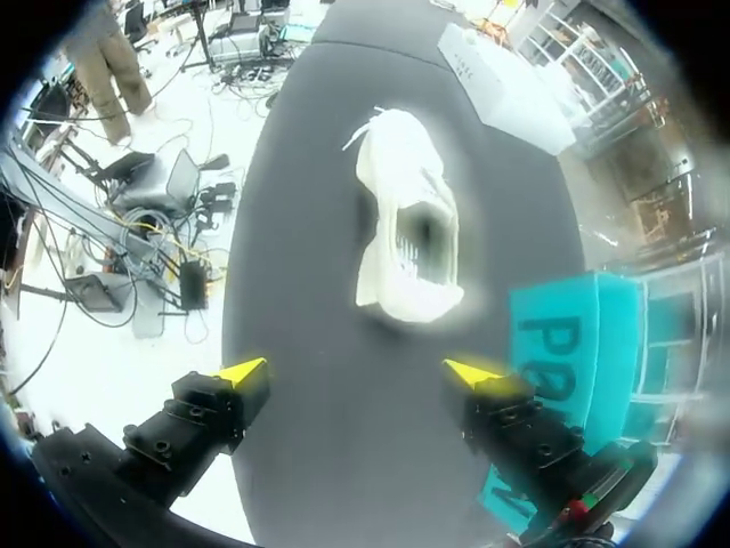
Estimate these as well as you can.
Prompt: depth from camera for the spot at pixel (413, 441)
Measure in mm. Number only.
Response: 258

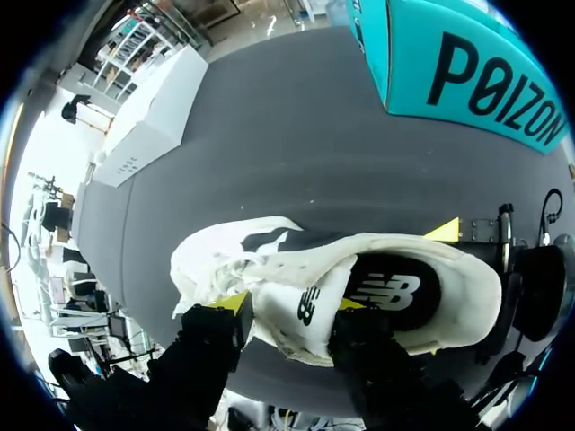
Prompt: depth from camera for the dark insole at (395, 288)
Measure in mm. Number only.
Response: 123

